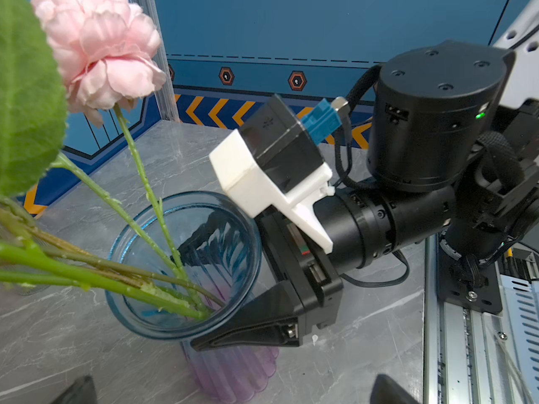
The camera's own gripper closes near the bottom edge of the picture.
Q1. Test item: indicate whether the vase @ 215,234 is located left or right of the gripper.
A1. left

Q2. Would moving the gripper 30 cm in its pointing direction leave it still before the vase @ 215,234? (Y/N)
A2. N

